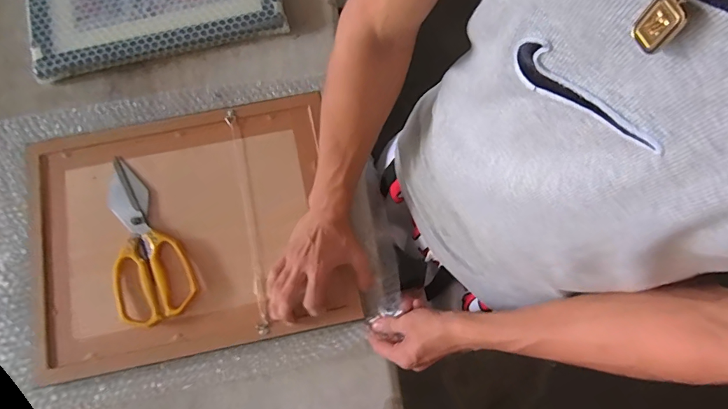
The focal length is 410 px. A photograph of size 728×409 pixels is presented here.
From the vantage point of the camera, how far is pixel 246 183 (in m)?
0.563

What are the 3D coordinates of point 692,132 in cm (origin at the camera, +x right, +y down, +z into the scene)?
(12.6, -2.7, 15.8)

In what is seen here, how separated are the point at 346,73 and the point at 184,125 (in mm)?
311

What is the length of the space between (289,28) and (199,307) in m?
0.419

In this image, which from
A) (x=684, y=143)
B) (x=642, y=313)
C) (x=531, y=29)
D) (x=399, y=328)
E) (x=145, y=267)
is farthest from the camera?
(x=145, y=267)

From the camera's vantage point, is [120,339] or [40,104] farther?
[40,104]

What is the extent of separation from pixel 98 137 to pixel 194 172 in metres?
0.149

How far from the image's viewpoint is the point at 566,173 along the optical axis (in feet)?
0.753

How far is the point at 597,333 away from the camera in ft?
1.150

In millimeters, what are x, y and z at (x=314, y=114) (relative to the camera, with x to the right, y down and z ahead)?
(-69, -126, 579)

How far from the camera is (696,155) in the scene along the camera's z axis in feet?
0.527

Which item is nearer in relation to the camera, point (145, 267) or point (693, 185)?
point (693, 185)

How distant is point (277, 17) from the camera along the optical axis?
610 millimetres

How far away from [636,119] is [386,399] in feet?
1.492

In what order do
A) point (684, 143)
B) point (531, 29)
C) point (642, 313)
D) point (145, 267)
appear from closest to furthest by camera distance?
point (684, 143) < point (531, 29) < point (642, 313) < point (145, 267)

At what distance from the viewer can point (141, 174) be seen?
56.1 centimetres

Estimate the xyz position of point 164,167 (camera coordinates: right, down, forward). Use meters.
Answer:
(-0.273, -0.050, 0.566)

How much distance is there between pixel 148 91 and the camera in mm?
605

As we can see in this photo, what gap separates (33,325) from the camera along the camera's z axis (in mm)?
527

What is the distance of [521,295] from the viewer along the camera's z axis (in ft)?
1.420

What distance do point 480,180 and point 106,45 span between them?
58.3 centimetres

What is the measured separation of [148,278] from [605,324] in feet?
1.661

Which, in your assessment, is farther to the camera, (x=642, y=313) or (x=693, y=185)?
(x=642, y=313)
